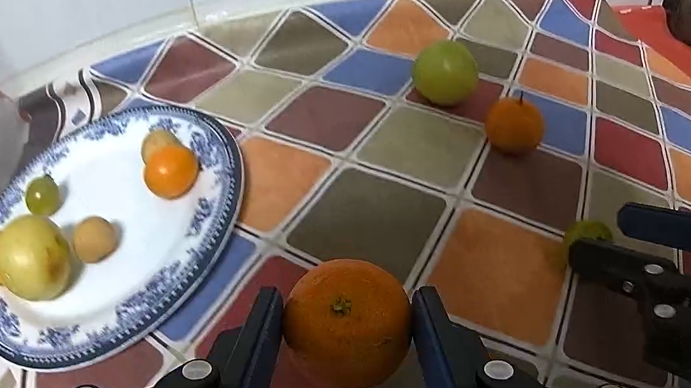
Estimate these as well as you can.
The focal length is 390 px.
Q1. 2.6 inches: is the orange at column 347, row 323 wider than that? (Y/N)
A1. N

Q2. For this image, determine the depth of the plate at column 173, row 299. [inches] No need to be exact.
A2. about 7 inches

